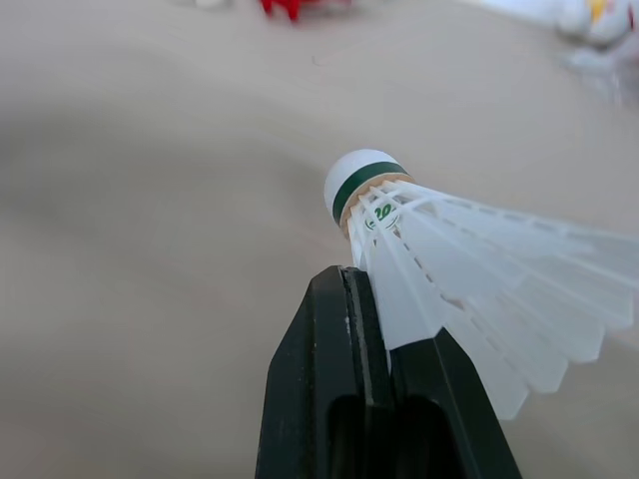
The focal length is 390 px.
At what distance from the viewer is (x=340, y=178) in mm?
115

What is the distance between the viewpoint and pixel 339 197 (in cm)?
11.4

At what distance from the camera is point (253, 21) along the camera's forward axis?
0.325 m

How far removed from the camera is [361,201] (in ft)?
0.349

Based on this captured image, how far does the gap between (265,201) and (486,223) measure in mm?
89

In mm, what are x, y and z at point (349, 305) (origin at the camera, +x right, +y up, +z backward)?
(5, -11, -70)

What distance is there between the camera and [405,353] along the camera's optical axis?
6.1 centimetres

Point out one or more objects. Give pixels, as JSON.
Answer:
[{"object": "white shuttlecock", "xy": [469, 268]}]

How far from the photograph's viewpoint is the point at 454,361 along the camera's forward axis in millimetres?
62

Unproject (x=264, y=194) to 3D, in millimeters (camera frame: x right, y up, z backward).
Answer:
(-24, 20, -159)

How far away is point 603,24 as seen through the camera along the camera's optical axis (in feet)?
1.213

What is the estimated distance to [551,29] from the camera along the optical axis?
1.443 ft
